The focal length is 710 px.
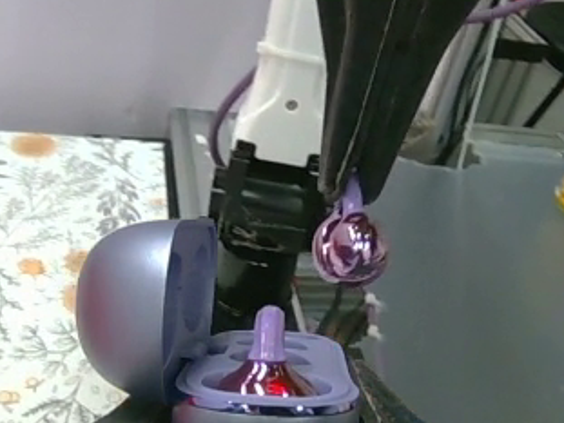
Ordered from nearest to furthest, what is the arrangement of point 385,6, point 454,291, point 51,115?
point 385,6 < point 454,291 < point 51,115

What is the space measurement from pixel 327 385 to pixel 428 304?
518 millimetres

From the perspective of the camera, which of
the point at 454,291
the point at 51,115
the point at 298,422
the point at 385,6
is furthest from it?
the point at 51,115

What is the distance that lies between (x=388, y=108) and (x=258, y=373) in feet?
0.227

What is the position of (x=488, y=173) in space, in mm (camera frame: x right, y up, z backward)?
(233, 41, -812)

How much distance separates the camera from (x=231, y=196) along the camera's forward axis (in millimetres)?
455

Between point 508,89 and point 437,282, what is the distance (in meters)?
0.590

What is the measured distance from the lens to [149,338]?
9.4cm

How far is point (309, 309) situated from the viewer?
22.42 inches

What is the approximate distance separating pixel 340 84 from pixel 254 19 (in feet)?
1.987

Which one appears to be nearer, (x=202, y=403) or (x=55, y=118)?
(x=202, y=403)

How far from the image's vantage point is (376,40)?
138 mm

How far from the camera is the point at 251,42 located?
0.742m

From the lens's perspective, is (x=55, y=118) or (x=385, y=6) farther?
(x=55, y=118)

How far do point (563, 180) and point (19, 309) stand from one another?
576mm

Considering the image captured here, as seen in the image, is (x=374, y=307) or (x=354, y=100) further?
(x=374, y=307)

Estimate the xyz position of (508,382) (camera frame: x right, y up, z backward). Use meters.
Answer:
(0.178, -0.134, -0.547)

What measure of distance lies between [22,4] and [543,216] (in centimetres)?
55.9

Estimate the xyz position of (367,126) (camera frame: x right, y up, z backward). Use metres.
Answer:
(0.018, 0.017, -0.149)

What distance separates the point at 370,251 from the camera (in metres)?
0.152

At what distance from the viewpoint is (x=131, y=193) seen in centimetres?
65.2

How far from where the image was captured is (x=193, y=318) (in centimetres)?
11.2

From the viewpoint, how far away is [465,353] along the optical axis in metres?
0.565
